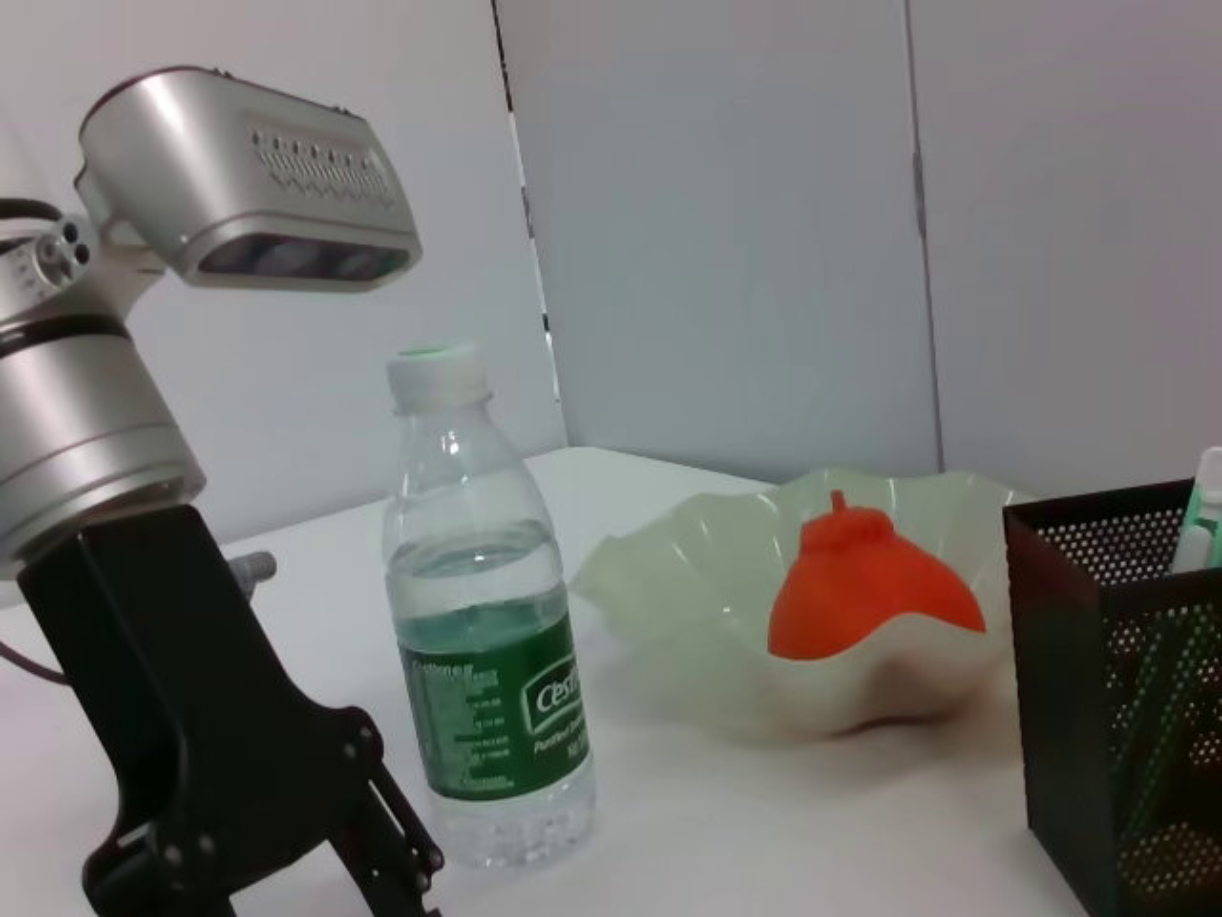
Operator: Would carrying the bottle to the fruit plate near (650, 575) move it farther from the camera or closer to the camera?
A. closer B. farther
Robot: B. farther
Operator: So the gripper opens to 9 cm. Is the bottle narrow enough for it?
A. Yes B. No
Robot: A. Yes
